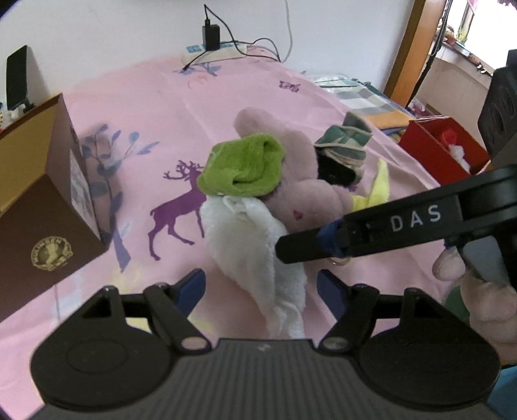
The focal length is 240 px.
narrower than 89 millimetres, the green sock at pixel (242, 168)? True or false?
True.

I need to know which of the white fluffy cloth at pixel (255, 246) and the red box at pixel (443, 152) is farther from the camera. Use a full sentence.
Between the white fluffy cloth at pixel (255, 246) and the red box at pixel (443, 152), the greater distance from the camera belongs to the red box.

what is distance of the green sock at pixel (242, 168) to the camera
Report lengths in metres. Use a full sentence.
From where the picture was taken, the green sock at pixel (242, 168) is about 0.176 metres away.

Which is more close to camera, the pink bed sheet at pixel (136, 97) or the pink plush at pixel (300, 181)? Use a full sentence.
Of the pink bed sheet at pixel (136, 97) and the pink plush at pixel (300, 181), nearest the camera position is the pink plush.

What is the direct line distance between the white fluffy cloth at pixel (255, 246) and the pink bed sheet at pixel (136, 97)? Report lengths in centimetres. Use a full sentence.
The real-world distance between the white fluffy cloth at pixel (255, 246) and the pink bed sheet at pixel (136, 97) is approximately 41.6 centimetres.

